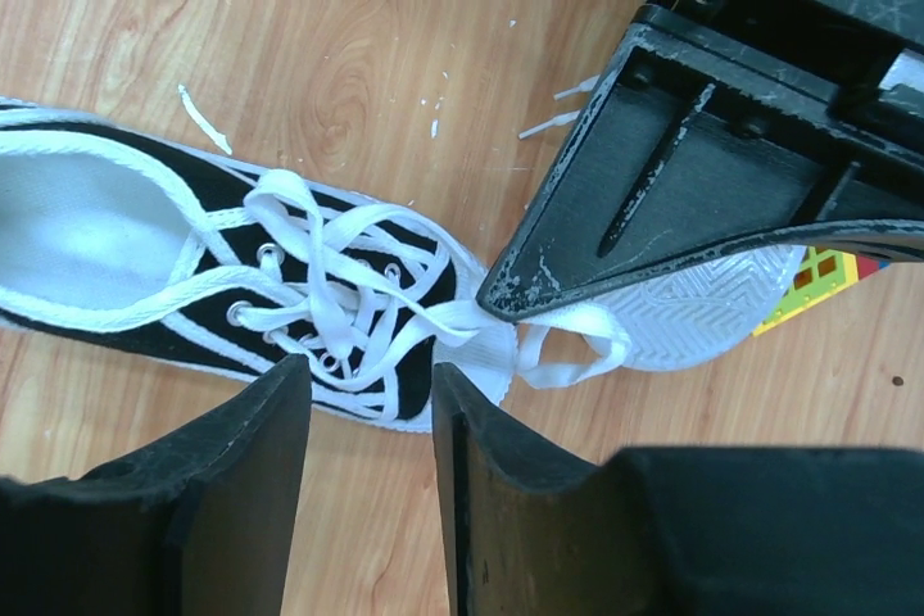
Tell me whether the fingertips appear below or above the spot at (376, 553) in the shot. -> The fingertips appear above the spot at (376, 553) in the shot.
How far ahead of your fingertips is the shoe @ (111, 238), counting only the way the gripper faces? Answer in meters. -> Close to 0.061 meters.
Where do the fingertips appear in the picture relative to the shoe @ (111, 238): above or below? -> The fingertips appear below the shoe @ (111, 238) in the picture.
